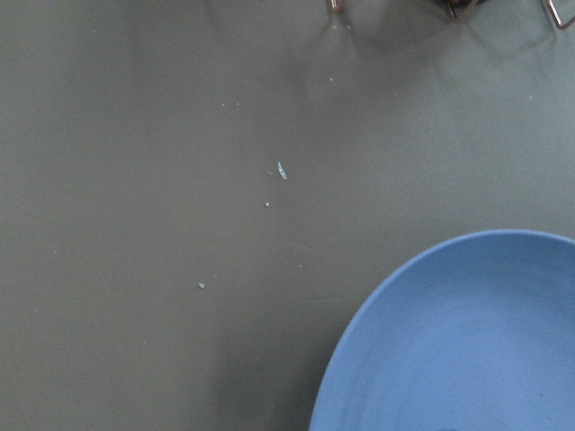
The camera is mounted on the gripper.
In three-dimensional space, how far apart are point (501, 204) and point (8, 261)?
~10.2 inches.
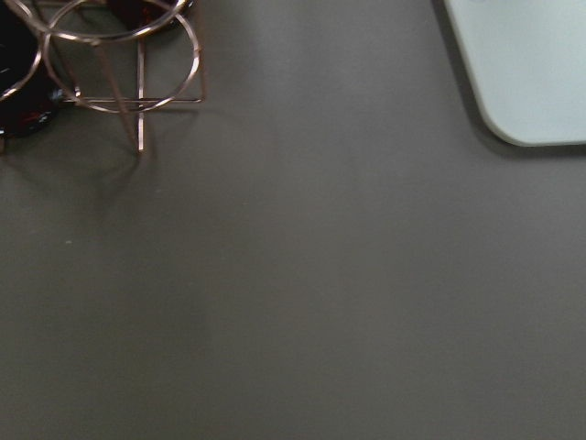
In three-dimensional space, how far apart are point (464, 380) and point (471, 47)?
~11.6 inches.
